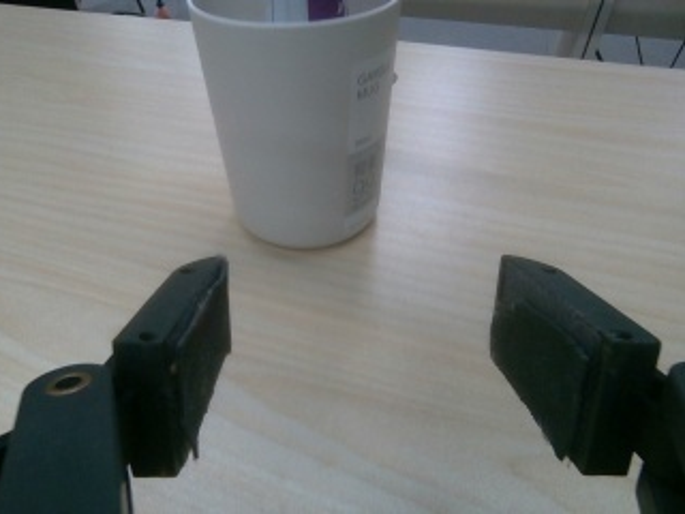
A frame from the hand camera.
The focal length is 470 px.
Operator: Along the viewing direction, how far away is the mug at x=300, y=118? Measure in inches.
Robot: 6.4 in
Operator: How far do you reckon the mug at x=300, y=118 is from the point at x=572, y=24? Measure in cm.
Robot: 149.4 cm
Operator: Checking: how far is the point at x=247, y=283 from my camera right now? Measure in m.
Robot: 0.196 m
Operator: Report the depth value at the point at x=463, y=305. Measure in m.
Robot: 0.189 m
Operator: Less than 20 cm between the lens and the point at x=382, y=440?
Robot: yes
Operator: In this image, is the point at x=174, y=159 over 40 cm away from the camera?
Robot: no
